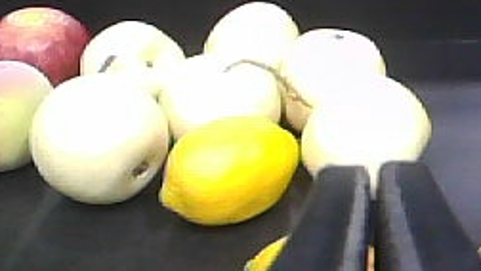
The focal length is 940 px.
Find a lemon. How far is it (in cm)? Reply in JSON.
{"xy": [231, 166], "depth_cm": 57.8}
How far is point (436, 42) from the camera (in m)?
0.853
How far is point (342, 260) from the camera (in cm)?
9.1
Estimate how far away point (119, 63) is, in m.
0.677
